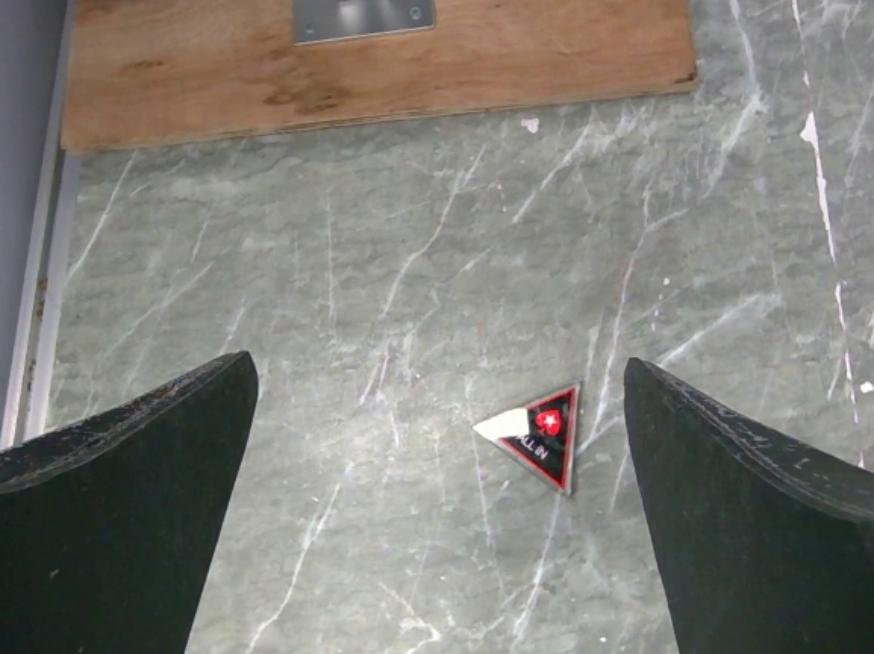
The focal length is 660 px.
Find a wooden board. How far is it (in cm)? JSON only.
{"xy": [561, 2], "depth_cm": 44.2}
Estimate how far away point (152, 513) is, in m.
0.102
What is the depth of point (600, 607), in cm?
36.5
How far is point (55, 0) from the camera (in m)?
0.528
